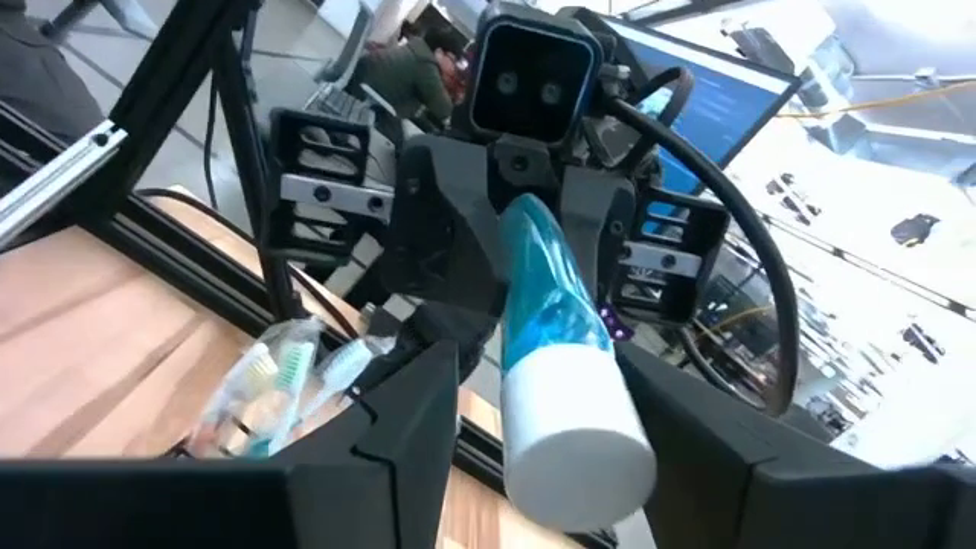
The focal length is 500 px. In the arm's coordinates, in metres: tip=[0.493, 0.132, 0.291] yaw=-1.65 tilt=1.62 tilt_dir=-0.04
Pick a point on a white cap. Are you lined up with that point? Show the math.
White cap: pixel (581, 464)
Going straight down, the gripper lands at: (536, 359)
Offset right in the picture ≈ 0.001 m
Offset up in the picture ≈ -0.038 m
Picture right, in the arm's axes = (cos(yaw), sin(yaw)) = (cos(-1.65), sin(-1.65)) = (-0.079, -0.997)
Picture up, in the arm's axes = (-sin(yaw), cos(yaw)) = (0.997, -0.079)
Move = offset right * picture right + offset up * picture up = 0.001 * (-0.079, -0.997) + (-0.038) * (0.997, -0.079) = (-0.038, 0.002) m
Goal = tip + move = (0.493, 0.132) + (-0.038, 0.002) = (0.455, 0.134) m
Length of the move = sqrt((-0.038)^2 + 0.002^2) = 0.038 m
Lined up (within 0.02 m)? 0.038 >= 0.02, so no
